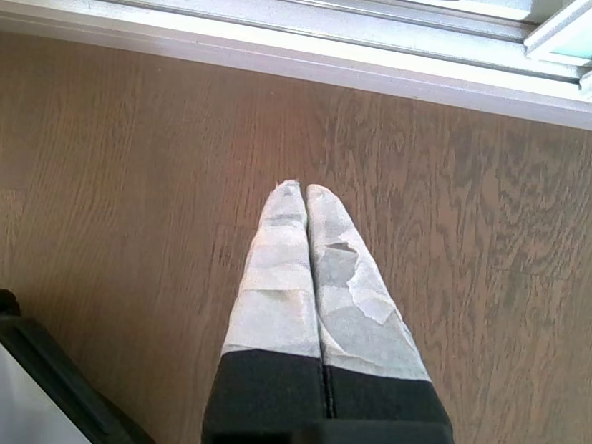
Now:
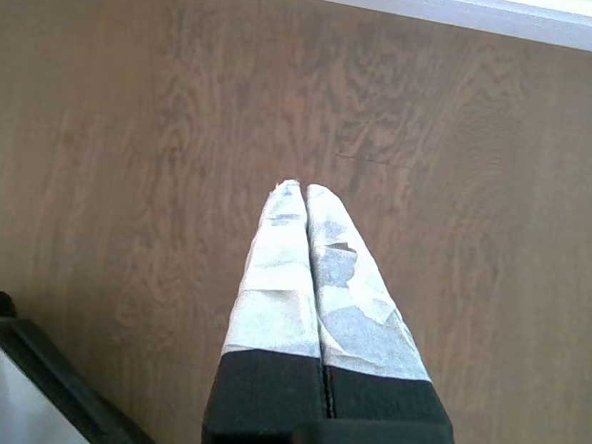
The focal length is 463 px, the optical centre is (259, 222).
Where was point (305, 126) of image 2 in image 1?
[459, 239]
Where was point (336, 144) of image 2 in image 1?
[490, 256]
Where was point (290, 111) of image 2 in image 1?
[445, 224]
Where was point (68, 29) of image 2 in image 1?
[220, 142]
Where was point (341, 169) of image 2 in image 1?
[496, 282]
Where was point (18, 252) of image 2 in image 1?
[177, 372]
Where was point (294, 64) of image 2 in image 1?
[447, 176]
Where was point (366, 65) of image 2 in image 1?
[518, 175]
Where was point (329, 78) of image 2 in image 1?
[482, 189]
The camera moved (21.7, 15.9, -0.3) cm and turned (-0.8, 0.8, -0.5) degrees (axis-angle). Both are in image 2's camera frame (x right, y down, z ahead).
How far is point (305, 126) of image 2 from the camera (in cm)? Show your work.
Match in image 1: (459, 239)
Lens distortion: small
Corrected for the turn = (459, 239) rotated by (0.8, -0.8, 0.5) degrees = (451, 234)
Disparity in x = 451 - 305 = 146 px
Pixels from centre = 451 - 259 = 192 px
Depth = (focal length * move right - pixels from centre * move ahead) / disparity = (463 * 21.7 - 192 * (-0.3)) / 146 = (10047.1 - (-57.6)) / 146 = 10104.7 / 146 = 69.2 cm
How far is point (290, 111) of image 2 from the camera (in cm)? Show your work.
Match in image 1: (445, 224)
Lens distortion: small
Corrected for the turn = (445, 224) rotated by (0.8, -0.8, 0.5) degrees = (438, 219)
Disparity in x = 438 - 290 = 148 px
Pixels from centre = 438 - 259 = 179 px
Depth = (focal length * move right - pixels from centre * move ahead) / disparity = (463 * 21.7 - 179 * (-0.3)) / 148 = (10047.1 - (-53.7)) / 148 = 10100.8 / 148 = 68.2 cm
